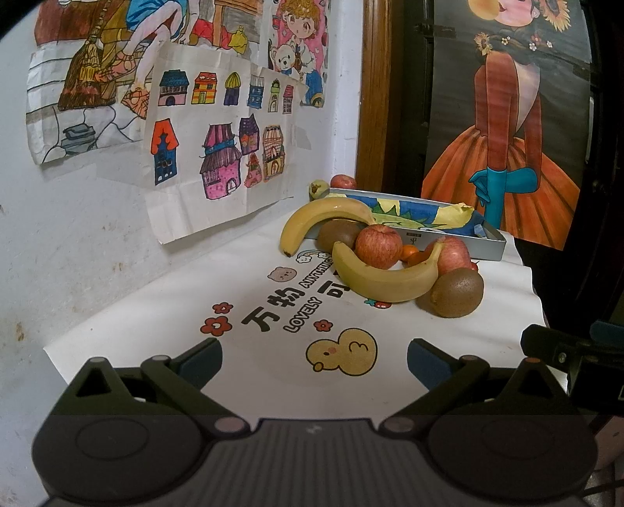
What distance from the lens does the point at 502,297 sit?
33.5 centimetres

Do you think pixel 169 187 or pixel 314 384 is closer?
pixel 314 384

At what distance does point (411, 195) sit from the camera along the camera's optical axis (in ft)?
3.084

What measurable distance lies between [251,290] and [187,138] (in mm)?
217

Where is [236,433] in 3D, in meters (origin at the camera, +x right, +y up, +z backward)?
(-0.017, -0.035, -0.054)

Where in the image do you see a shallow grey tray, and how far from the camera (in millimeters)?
(488, 244), 408 millimeters

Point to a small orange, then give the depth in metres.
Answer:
[411,250], 0.410 metres

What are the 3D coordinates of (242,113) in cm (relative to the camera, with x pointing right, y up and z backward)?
(-10.9, 24.1, -38.7)

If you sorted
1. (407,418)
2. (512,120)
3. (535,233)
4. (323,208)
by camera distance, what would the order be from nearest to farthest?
1. (407,418)
2. (323,208)
3. (512,120)
4. (535,233)

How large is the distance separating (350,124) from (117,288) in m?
0.690

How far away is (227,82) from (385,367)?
0.411 m

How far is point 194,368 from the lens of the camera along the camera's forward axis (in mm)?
101

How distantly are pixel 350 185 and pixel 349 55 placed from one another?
0.380 metres

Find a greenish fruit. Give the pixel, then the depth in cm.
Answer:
[317,188], 67.2 cm

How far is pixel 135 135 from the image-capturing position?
0.253m

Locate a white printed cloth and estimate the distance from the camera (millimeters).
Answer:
(273, 311), 299 millimeters

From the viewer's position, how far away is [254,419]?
18.3cm

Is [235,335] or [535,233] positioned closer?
[235,335]

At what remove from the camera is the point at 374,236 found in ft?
1.204

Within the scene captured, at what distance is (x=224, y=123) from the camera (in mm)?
368

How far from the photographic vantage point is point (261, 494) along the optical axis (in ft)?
0.124
